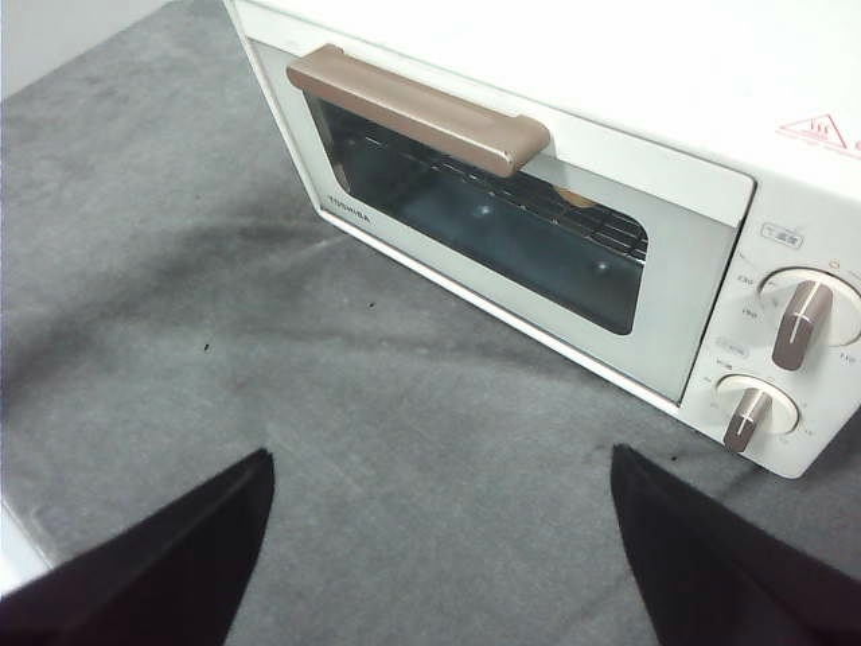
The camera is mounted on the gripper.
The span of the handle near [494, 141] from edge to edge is 1.0 inches.
